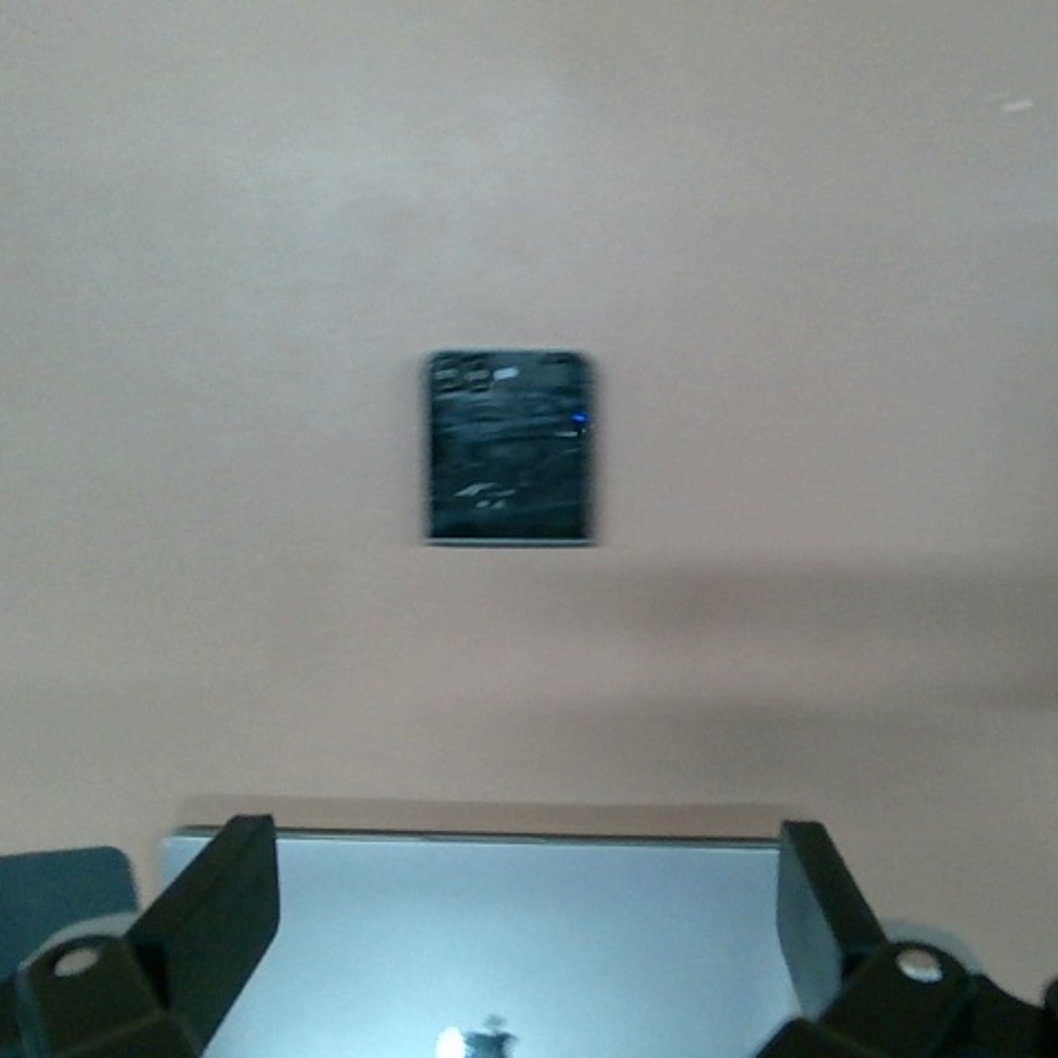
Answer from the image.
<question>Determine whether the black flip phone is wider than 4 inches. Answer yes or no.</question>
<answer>No.</answer>
